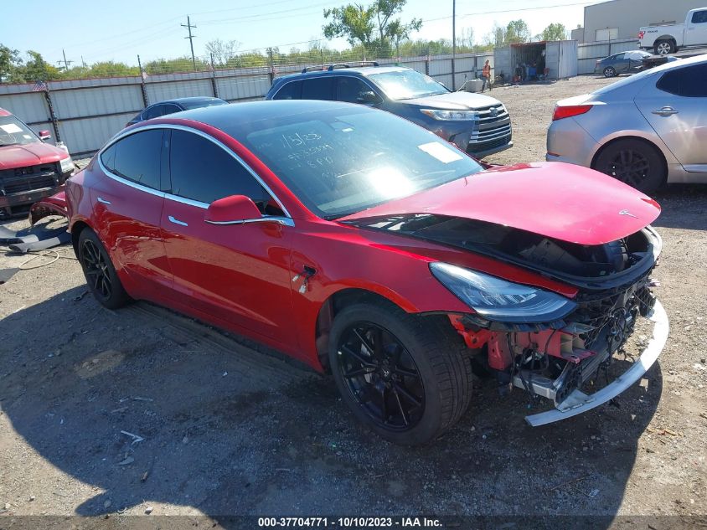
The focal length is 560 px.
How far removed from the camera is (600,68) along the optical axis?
115 ft

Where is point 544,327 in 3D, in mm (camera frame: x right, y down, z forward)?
(829, 272, 2406)

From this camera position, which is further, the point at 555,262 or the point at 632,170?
the point at 632,170

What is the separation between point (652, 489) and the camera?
254cm

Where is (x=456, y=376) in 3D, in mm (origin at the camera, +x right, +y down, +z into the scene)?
(492, 534, 2664)

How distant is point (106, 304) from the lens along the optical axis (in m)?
5.18

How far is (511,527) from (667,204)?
5770mm

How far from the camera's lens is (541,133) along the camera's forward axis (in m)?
13.0

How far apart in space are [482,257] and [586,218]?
21.3 inches

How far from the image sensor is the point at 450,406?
8.79 ft

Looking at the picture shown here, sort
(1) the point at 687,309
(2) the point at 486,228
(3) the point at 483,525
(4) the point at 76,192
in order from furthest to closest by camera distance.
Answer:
(4) the point at 76,192, (1) the point at 687,309, (2) the point at 486,228, (3) the point at 483,525

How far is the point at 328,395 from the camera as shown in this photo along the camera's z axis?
3.53 meters

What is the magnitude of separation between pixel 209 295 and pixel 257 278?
62cm

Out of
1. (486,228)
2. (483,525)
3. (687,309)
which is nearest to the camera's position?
(483,525)

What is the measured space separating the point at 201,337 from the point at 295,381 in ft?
3.82

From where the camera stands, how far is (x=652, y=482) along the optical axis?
2.58 m

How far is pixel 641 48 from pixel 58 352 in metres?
40.2

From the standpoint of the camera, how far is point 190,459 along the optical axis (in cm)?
310

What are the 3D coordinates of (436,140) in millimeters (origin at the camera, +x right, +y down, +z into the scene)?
(617, -934, 4160)

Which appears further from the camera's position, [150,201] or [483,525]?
[150,201]

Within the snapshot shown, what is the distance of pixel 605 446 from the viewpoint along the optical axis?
9.29ft

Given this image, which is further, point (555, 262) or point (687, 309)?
point (687, 309)

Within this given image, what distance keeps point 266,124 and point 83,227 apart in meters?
2.46
